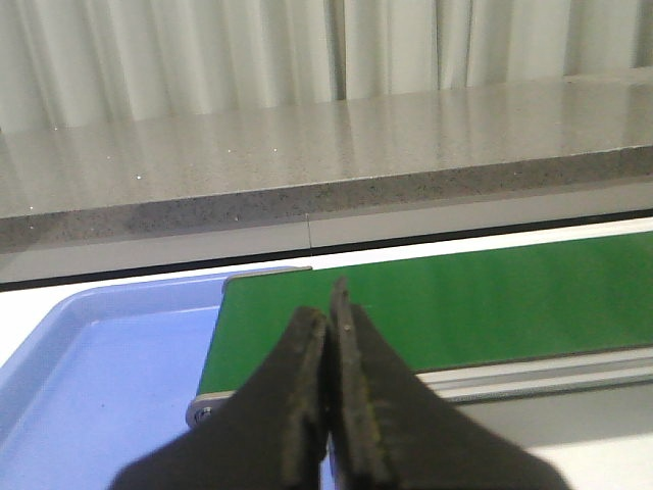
1. Which one is closer up, the spot at 312,401 or the blue tray at 93,388?
Going with the spot at 312,401.
2. Depth of the spot at 216,60 from the viewer?
It's 1.168 m away.
3. What's farther from the viewpoint: the spot at 282,222 or the spot at 464,87?
The spot at 464,87 is the farther one.
